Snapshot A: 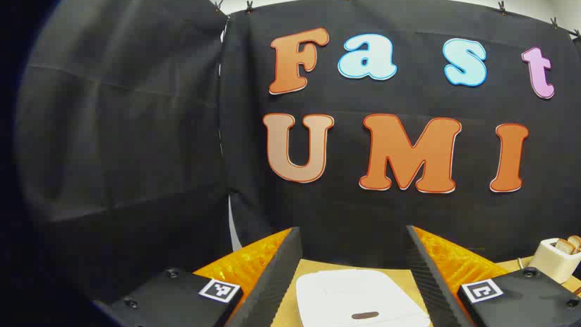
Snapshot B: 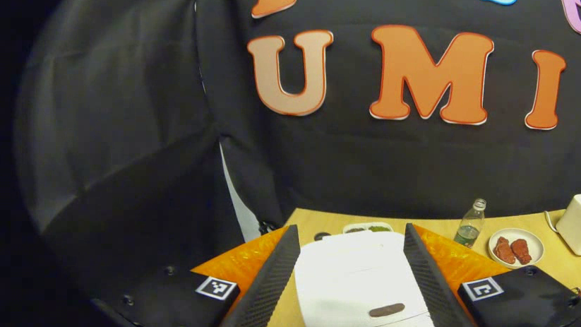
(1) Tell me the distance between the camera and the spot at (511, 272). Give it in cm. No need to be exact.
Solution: I'd say 5 centimetres.
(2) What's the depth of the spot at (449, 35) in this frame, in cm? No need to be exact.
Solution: I'd estimate 40 centimetres.
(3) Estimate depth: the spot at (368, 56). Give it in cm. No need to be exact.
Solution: About 54 centimetres from the camera.
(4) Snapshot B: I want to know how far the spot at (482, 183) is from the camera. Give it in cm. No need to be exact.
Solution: Roughly 55 centimetres.
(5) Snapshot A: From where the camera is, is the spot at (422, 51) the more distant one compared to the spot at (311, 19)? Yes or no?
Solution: No.
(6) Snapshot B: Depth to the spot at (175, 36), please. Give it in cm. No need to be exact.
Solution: It's 66 centimetres away.
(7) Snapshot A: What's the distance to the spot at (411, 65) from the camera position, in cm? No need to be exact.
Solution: 68 centimetres from the camera.
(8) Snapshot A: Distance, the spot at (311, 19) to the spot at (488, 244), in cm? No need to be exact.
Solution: Roughly 138 centimetres in a straight line.
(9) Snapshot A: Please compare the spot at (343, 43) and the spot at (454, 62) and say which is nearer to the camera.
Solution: Looks like the spot at (454, 62).
